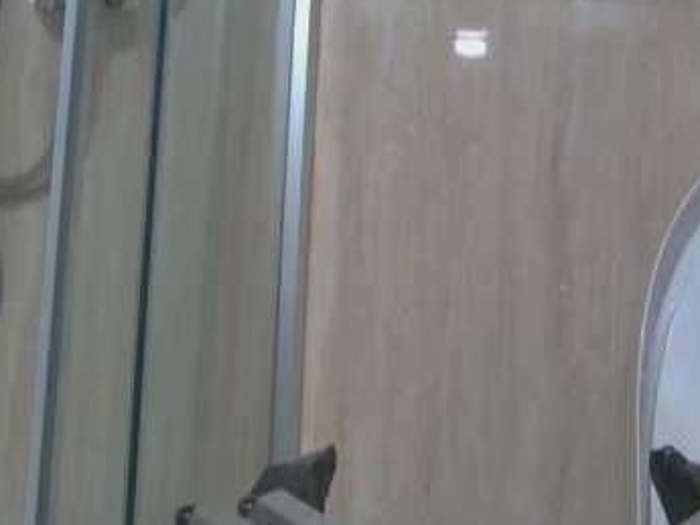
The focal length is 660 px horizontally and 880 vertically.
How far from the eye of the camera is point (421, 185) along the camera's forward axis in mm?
949

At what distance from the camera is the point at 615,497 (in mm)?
860

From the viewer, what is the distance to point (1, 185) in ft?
3.401

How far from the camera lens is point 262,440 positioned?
2.930 feet

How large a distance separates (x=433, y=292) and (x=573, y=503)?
295mm

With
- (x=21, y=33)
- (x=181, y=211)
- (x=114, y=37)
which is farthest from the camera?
(x=21, y=33)

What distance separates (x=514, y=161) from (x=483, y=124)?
0.195 ft

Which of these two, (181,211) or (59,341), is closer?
(59,341)

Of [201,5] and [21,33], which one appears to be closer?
[201,5]

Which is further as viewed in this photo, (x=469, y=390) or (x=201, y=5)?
(x=469, y=390)

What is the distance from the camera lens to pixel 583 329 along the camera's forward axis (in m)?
0.887

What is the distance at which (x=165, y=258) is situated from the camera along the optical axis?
66.9cm

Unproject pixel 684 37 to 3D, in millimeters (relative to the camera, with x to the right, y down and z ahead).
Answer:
(477, -244, 878)

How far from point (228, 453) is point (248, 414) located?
0.174 feet

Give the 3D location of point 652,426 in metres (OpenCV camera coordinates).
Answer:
(0.271, 0.112, 0.557)

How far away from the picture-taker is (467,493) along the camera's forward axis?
897 millimetres

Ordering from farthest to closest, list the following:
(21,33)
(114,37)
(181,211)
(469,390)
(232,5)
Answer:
(21,33), (469,390), (232,5), (181,211), (114,37)

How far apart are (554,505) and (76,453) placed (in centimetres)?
59.2

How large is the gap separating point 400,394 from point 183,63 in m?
0.443

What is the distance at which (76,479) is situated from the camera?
0.588 meters

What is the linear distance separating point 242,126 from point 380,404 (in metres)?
0.339

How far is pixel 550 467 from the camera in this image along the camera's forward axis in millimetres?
879

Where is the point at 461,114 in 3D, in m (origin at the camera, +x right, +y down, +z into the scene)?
(0.160, -0.161, 0.940)
